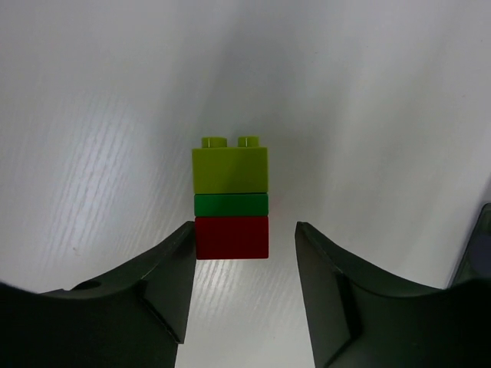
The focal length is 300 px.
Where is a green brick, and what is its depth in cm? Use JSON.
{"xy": [209, 205], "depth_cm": 12.7}
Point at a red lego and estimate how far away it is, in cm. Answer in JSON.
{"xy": [224, 238], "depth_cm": 12.9}
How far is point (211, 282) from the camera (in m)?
0.198
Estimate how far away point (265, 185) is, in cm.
12.6
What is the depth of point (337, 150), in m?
0.186
